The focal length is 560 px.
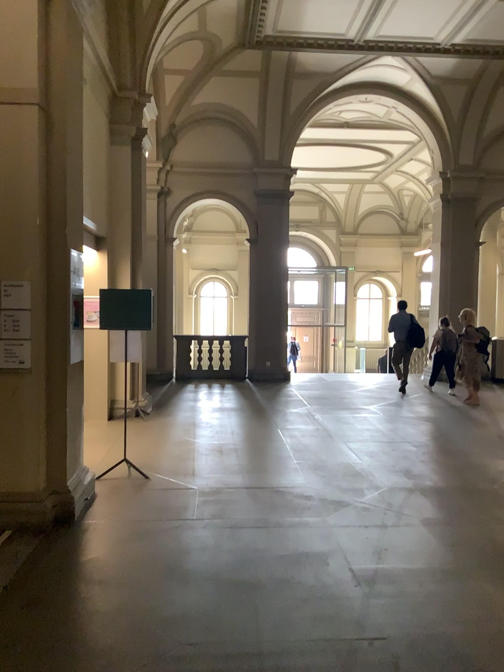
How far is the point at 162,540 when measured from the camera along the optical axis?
3871 mm

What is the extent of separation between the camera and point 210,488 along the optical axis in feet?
16.1

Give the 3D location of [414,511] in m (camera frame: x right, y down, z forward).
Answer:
(1.30, 1.46, 4.44)

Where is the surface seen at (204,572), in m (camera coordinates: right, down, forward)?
(-0.28, 1.50, 3.43)

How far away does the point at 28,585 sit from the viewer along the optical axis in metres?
3.22

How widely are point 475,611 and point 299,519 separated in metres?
1.51

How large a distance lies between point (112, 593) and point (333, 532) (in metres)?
1.65

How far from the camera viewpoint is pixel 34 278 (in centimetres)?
414

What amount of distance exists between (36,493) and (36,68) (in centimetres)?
317

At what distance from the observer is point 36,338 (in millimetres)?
4180

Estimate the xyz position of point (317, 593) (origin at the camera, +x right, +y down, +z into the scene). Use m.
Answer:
(0.38, 1.53, 3.21)

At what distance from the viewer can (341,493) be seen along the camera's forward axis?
482 centimetres

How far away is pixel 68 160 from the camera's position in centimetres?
430

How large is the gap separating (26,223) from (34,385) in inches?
47.5

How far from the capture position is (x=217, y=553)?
145 inches

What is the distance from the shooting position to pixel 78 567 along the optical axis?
347 cm
